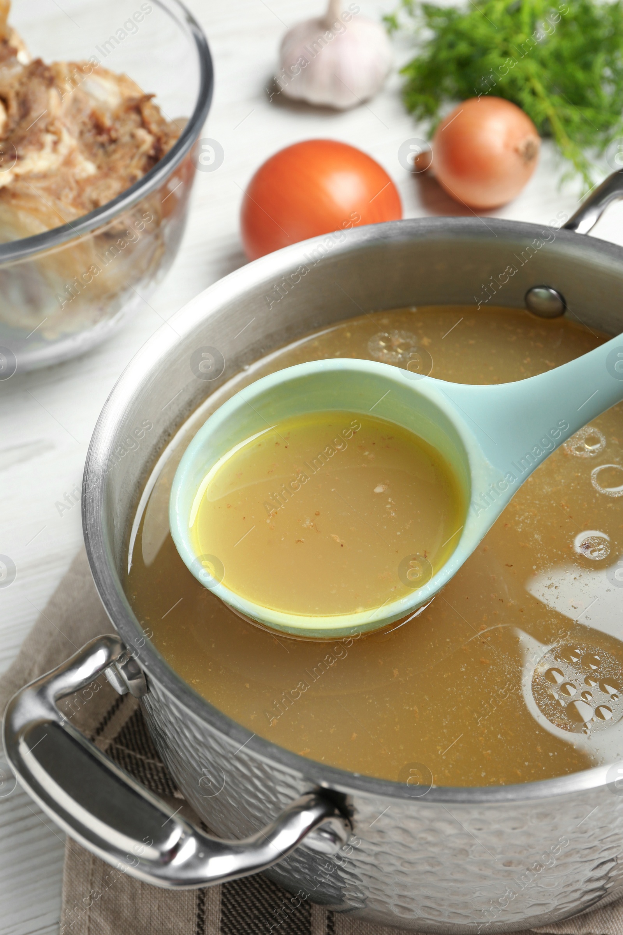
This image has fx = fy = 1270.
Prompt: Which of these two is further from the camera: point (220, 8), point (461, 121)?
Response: point (220, 8)

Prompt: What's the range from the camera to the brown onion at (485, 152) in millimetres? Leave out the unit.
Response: 716

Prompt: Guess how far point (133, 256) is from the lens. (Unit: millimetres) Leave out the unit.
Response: 658

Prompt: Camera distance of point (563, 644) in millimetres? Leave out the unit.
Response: 519

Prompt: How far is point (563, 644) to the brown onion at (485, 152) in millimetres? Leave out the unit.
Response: 318

